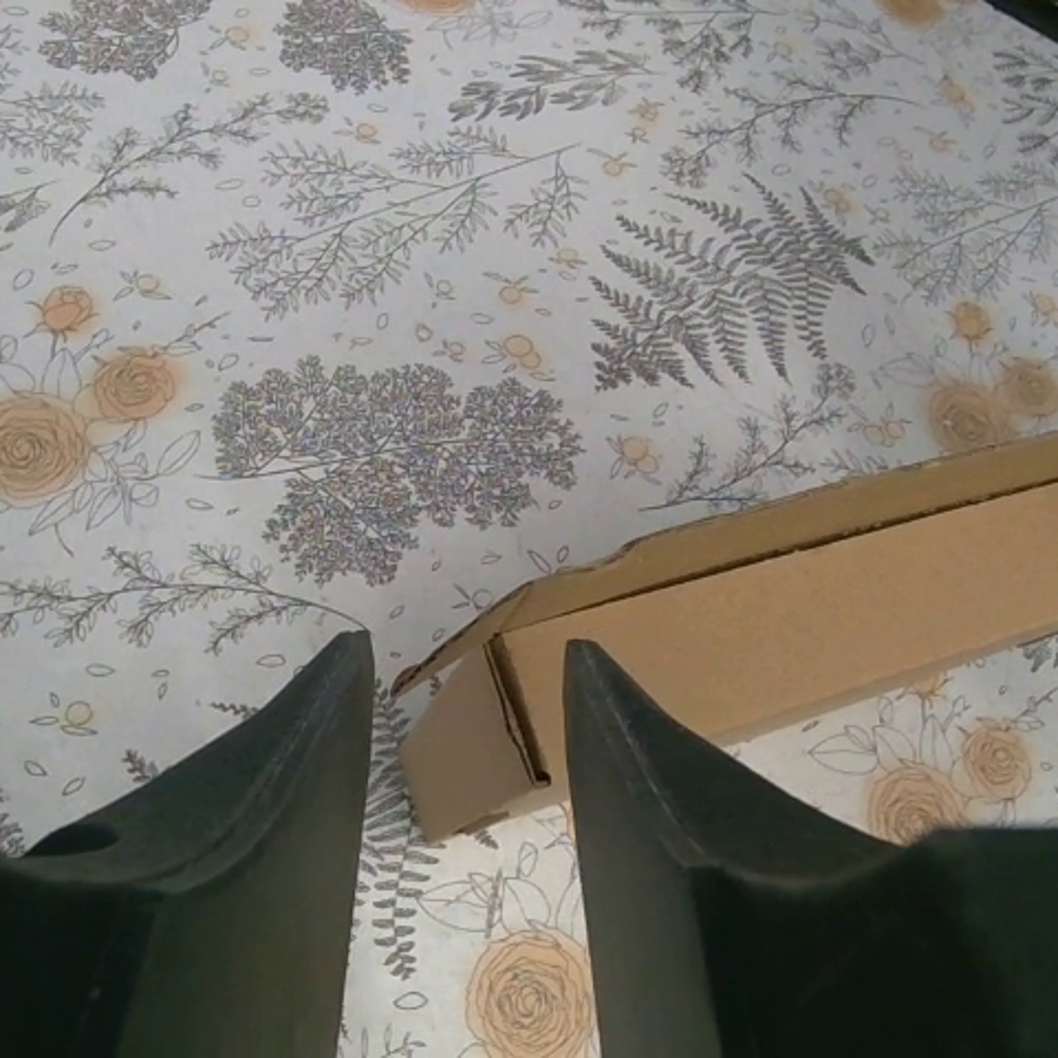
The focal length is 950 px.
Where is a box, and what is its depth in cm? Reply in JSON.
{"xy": [796, 605], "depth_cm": 19.3}
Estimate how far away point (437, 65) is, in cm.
41.8
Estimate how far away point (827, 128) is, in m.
0.452
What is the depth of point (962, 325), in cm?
41.9
